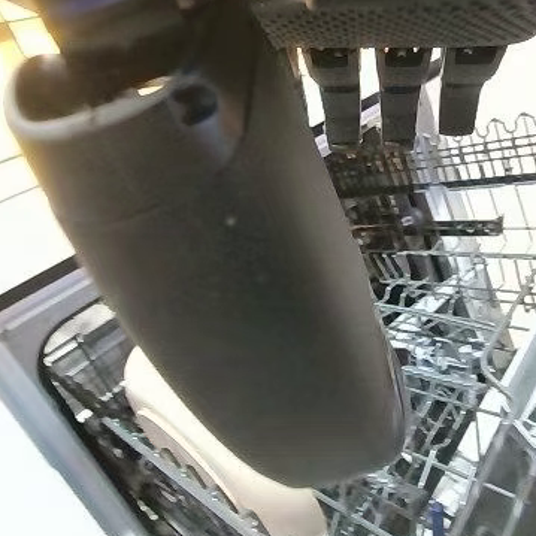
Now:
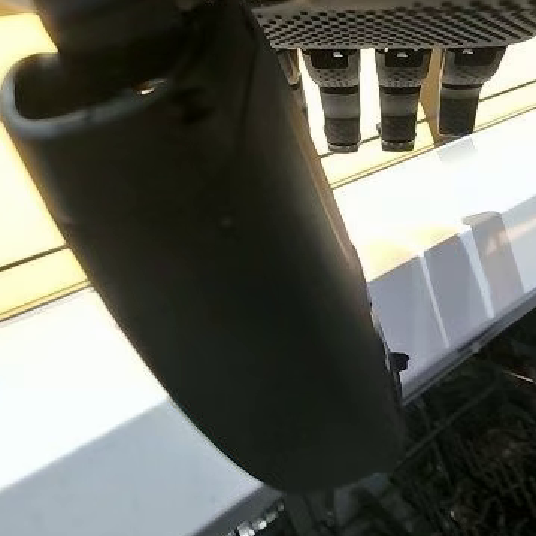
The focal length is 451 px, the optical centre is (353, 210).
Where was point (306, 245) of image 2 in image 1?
on the gripper
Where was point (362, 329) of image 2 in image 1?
on the gripper
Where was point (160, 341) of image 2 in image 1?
on the gripper
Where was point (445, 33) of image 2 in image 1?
on the gripper
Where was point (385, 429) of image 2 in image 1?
on the gripper
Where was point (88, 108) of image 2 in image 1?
on the gripper
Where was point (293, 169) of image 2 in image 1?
on the gripper
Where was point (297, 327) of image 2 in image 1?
on the gripper
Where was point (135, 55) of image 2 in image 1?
on the gripper
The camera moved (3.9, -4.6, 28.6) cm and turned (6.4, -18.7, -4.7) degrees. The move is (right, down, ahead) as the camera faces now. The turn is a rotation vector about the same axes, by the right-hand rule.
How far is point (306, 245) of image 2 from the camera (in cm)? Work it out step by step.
In image 1: it moves with the camera, so can't triangulate
Depth by eye ≈ 6.3 cm
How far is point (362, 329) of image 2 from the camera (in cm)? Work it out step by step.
In image 1: it moves with the camera, so can't triangulate
Depth by eye ≈ 7.7 cm
